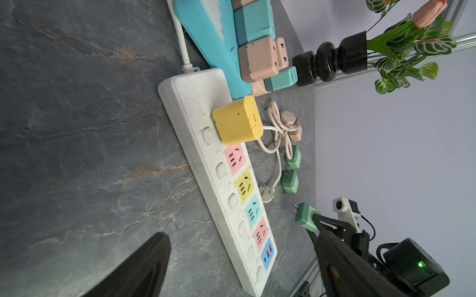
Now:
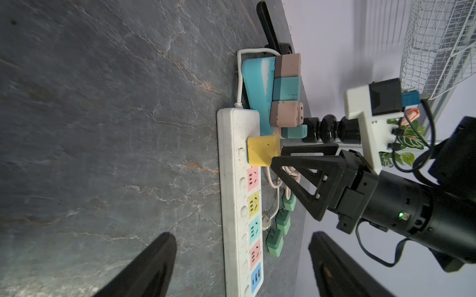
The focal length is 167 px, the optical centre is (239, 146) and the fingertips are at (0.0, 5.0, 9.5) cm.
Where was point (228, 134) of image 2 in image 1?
[180, 116]
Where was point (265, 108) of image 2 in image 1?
[228, 60]
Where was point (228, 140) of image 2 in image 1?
[182, 124]
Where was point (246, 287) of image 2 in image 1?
[258, 269]
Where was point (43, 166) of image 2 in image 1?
out of view
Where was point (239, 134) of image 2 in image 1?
[197, 110]
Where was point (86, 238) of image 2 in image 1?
out of view
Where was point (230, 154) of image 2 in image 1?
[192, 141]
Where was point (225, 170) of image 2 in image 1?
[194, 161]
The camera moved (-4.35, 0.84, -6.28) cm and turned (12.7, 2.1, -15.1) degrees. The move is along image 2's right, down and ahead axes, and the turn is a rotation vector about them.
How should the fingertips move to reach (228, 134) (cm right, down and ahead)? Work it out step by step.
Same point in image 1: (180, 116)
Lens distortion: small
Corrected for the turn = (180, 116) rotated by (-12.7, -2.1, 15.1) degrees = (180, 138)
Parallax in x = 180 - 228 = -48 px
Pixels from centre = 180 - 239 = -59 px
Depth = (focal length * move right - pixels from centre * move ahead) / parallax = (167 * (-4.35) - (-59) * (-6.28)) / (-48) = (-726.45 - 370.52) / (-48) = -1096.97 / (-48) = 22.9 cm
Right of the camera = (x - centre x) * depth / focal length = (228 - 239) * 22.9 / 167 = -1.5 cm
Down from the camera = (y - centre y) * depth / focal length = (134 - 146) * 22.9 / 167 = -1.6 cm
Offset = (right, down, depth) - fingertips = (-1.5, -1.6, 22.9) - (0.0, 5.0, 9.5) = (-1.5, -6.6, 13.4) cm
Between the fingers? no
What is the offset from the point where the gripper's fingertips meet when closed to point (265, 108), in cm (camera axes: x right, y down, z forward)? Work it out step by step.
Same point in image 1: (228, 60)
Lens distortion: small
Corrected for the turn = (228, 60) rotated by (-12.7, -2.1, 15.1) degrees = (239, 102)
Parallax in x = 239 - 265 = -26 px
Pixels from centre = 239 - 239 = 0 px
Depth = (focal length * move right - pixels from centre * move ahead) / parallax = (167 * (-4.35) - 0 * (-6.28)) / (-26) = (-726.45 - 0) / (-26) = -726.45 / (-26) = 27.9 cm
Right of the camera: about 4.2 cm
Down from the camera: about -6.0 cm
Offset = (right, down, depth) - fingertips = (4.2, -6.0, 27.9) - (0.0, 5.0, 9.5) = (4.2, -11.0, 18.4) cm
Between the fingers? no
